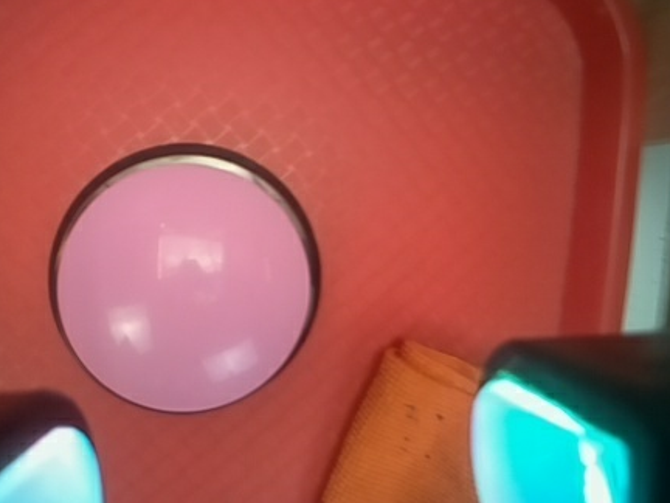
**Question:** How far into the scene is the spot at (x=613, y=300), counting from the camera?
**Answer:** 204 millimetres

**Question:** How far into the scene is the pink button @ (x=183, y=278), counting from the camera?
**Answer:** 144 millimetres

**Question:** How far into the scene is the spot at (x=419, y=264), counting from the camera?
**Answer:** 201 millimetres

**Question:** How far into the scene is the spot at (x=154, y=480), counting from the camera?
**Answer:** 180 millimetres

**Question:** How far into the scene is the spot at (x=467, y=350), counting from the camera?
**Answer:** 207 millimetres

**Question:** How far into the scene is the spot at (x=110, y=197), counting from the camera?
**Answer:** 139 millimetres

